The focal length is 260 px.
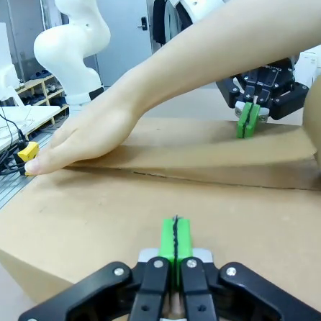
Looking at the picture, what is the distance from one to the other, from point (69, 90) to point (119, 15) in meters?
3.27

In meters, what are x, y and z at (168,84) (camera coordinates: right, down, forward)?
(0.007, -0.064, 0.210)

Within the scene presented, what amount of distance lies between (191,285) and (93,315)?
0.134 ft

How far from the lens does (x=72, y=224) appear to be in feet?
0.60

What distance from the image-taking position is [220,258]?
0.486 feet

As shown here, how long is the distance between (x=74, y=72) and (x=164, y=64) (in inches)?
19.31

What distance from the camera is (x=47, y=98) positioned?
278.5 centimetres

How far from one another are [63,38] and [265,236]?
596mm

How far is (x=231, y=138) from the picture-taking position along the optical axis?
0.912 feet

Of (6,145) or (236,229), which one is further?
(6,145)

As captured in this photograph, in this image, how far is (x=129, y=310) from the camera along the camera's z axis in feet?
0.33

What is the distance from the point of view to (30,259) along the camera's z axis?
0.16 metres

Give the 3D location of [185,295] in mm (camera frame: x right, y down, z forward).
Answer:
(9, 49, 83)

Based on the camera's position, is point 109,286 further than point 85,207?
No

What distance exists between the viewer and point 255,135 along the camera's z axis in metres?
0.27

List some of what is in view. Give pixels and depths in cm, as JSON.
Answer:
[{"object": "box", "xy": [112, 221], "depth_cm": 18.6}]

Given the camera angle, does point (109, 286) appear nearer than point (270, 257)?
Yes

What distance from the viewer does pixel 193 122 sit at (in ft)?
1.06
